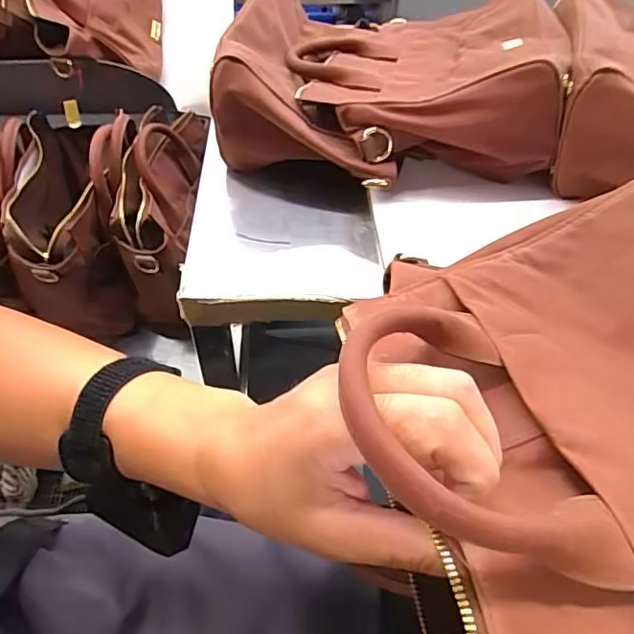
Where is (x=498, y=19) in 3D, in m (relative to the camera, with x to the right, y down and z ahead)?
(0.184, -0.302, 0.543)

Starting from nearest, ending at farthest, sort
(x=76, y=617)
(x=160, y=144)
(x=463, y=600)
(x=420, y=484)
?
(x=420, y=484) → (x=463, y=600) → (x=76, y=617) → (x=160, y=144)

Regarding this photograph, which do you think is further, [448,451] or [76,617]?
[76,617]

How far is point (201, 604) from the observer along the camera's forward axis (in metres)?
0.371

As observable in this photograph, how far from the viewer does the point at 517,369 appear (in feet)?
0.886

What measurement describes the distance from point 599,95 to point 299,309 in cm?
28.3

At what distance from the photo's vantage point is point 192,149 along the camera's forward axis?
0.751 meters

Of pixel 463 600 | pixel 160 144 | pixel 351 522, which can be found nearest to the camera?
pixel 463 600

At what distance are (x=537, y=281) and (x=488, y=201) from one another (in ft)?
0.631

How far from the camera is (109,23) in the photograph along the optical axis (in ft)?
2.320

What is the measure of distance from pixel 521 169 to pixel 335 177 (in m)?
0.166

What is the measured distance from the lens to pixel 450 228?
1.597 ft

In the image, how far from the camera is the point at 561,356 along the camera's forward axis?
0.923ft

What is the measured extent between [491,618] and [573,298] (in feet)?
0.600

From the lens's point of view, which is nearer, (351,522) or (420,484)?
(420,484)

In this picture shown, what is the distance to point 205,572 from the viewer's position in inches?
15.31

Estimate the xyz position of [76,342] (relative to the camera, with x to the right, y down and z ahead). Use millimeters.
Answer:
(-148, 16, 327)

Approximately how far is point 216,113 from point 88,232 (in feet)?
0.841

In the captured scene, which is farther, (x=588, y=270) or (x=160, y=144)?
(x=160, y=144)

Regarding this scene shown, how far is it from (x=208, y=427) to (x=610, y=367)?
205mm

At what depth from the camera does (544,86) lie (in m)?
0.410

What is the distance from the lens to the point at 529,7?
53.3 cm

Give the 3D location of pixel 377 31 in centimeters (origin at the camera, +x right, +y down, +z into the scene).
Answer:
(7.2, -33.9, 63.1)
